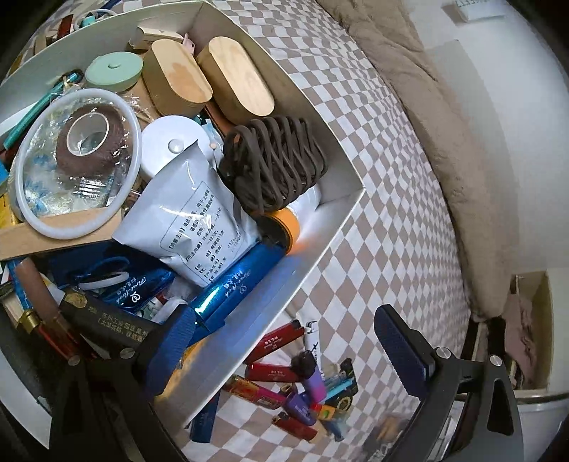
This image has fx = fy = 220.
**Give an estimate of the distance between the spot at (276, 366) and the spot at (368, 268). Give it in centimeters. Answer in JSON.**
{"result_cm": 22.4}

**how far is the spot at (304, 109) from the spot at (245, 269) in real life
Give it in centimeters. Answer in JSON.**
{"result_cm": 13.8}

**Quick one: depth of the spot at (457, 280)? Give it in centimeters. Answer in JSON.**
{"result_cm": 74.1}

